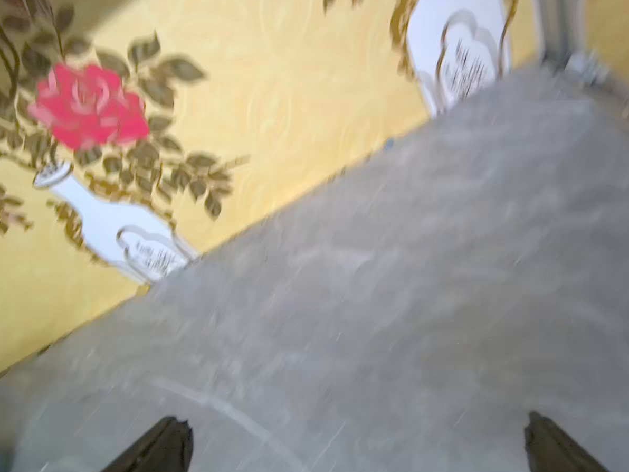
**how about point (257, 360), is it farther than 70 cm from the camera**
no

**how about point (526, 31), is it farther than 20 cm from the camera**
yes

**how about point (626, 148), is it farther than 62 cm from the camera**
no

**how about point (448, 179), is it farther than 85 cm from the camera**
no

